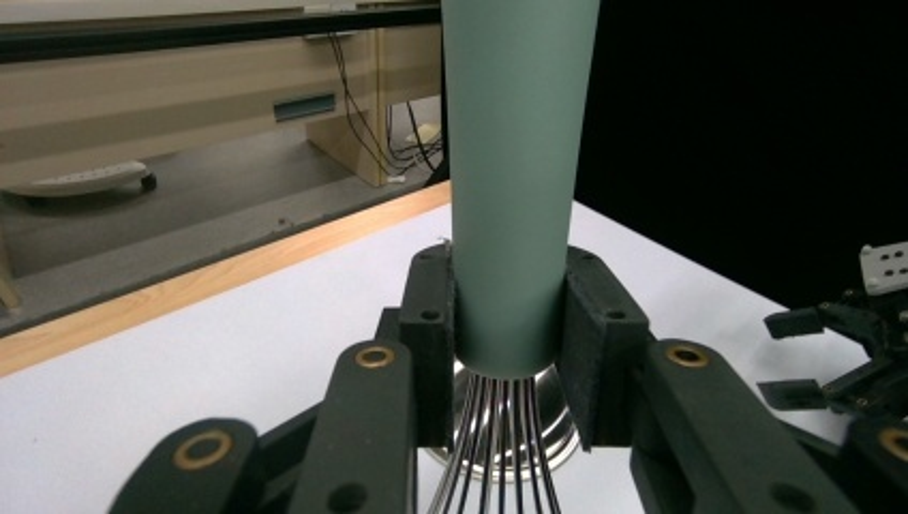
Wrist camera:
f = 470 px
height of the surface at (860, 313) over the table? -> 3 in
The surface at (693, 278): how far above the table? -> 0 in
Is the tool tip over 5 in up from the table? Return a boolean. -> true
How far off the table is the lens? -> 12 in
